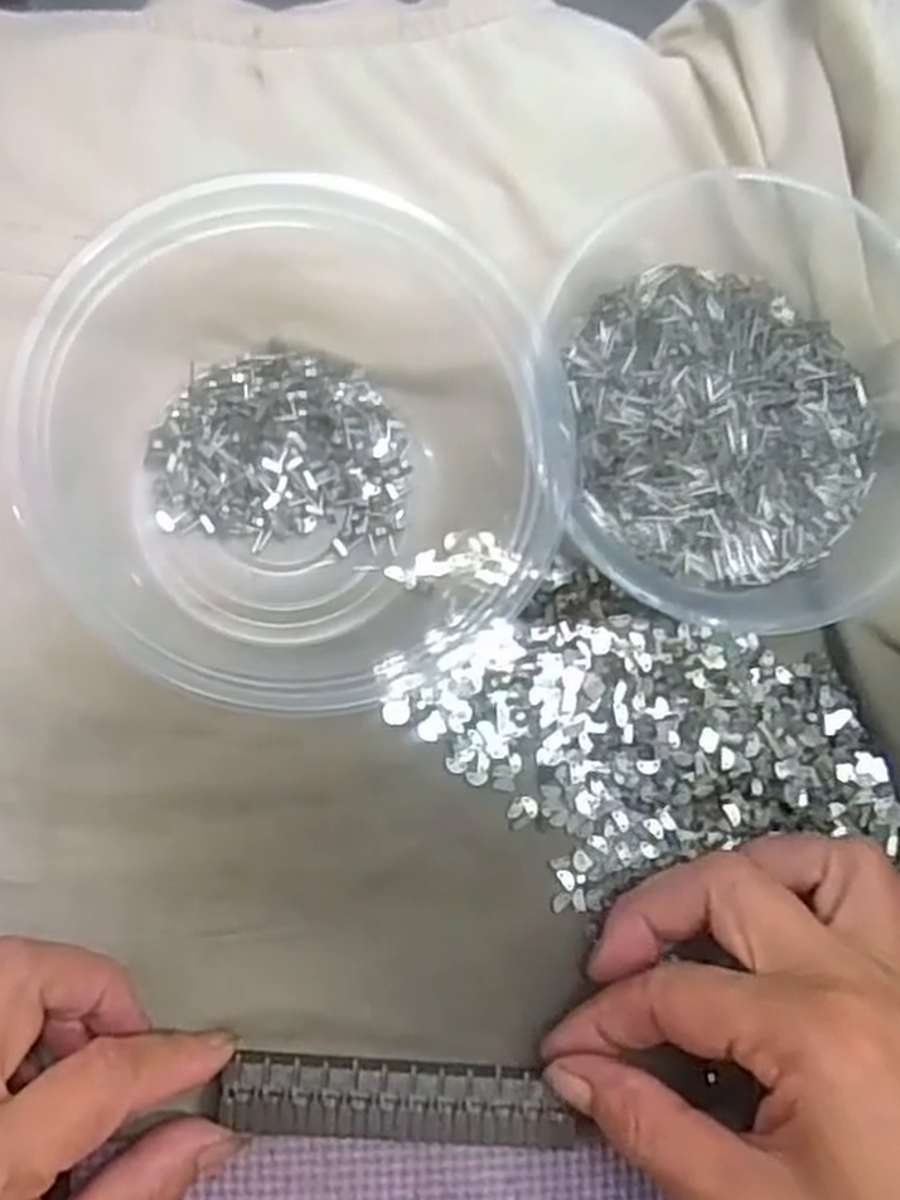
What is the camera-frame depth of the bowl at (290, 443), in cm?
25.8
